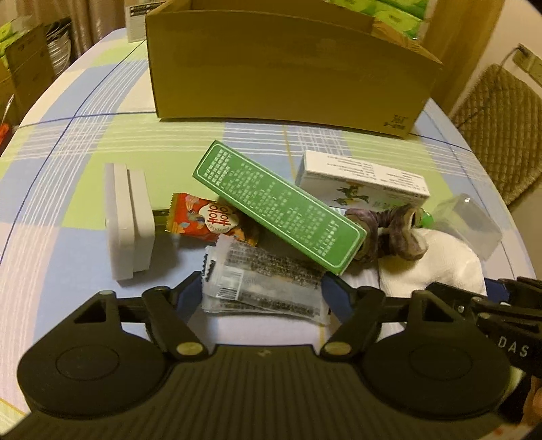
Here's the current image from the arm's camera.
> With x growing to the right, is centre_x minus the white adapter's x greater than zero?
yes
> To blur out the white adapter for privacy, which half of the image can stay sharp, left or right?
right
